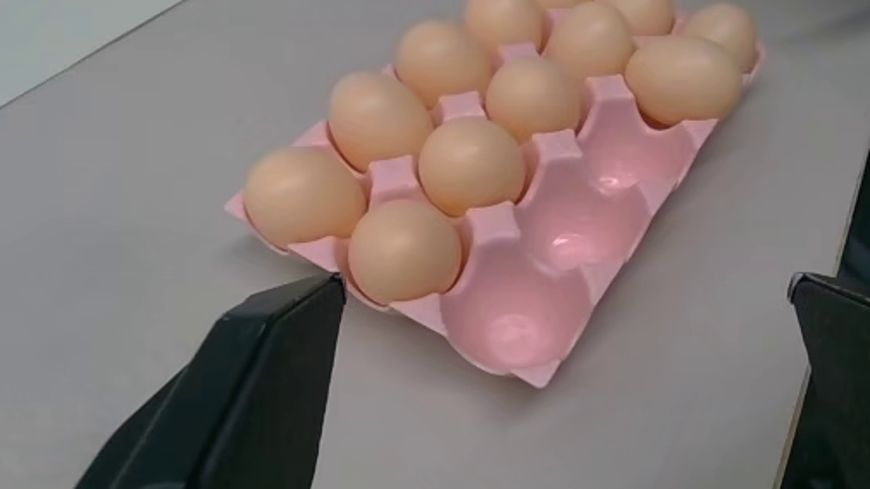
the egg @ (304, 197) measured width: 4.0 centimetres
